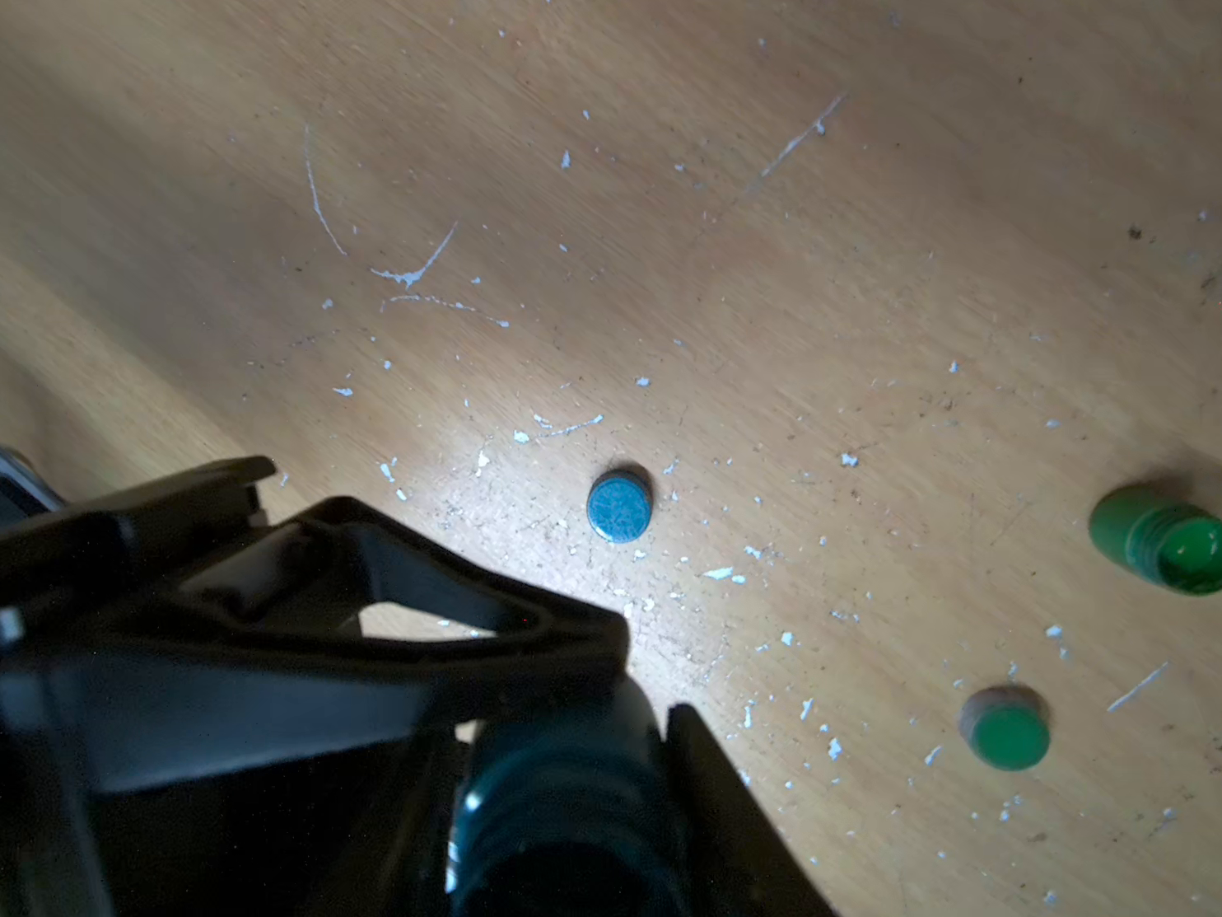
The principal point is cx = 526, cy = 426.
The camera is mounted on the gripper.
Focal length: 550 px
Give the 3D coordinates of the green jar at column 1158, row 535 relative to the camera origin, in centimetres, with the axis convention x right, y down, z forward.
24.0, 4.1, 21.6

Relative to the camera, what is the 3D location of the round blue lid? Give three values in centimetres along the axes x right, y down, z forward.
3.8, 3.5, 27.7

